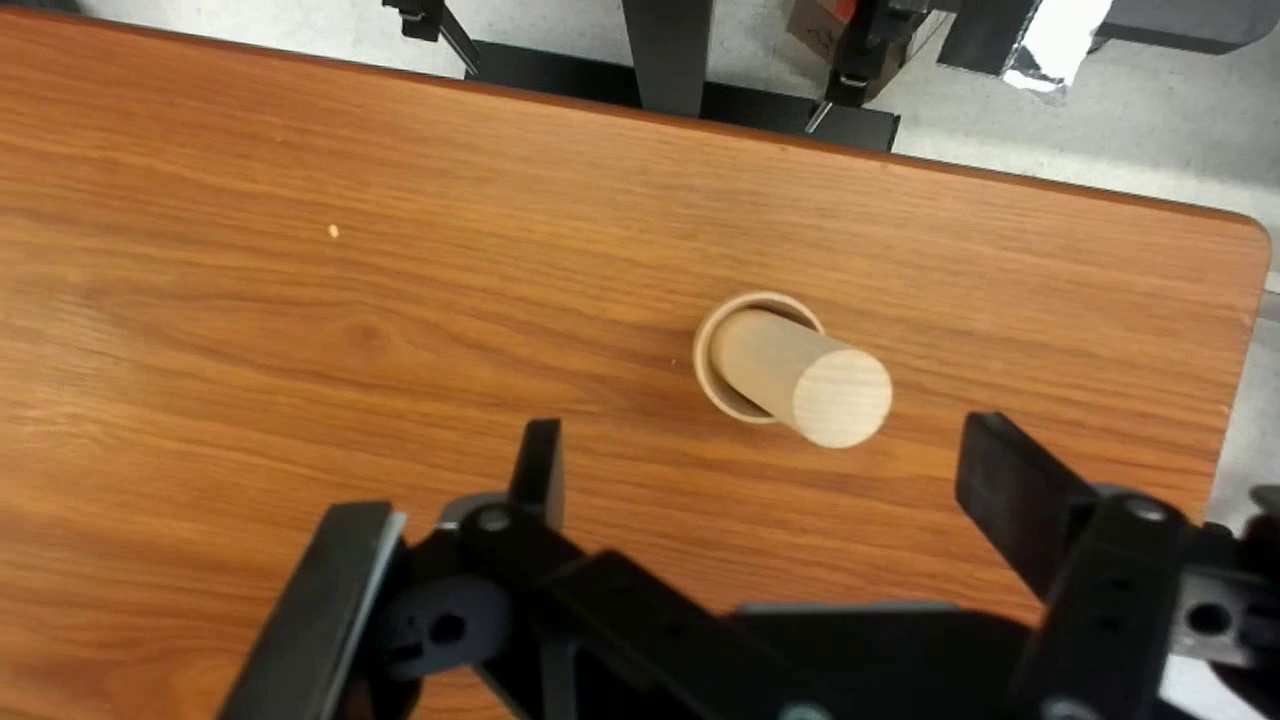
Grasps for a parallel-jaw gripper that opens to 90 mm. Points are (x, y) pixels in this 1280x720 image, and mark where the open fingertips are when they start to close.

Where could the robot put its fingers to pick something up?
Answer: [[746, 443], [815, 296]]

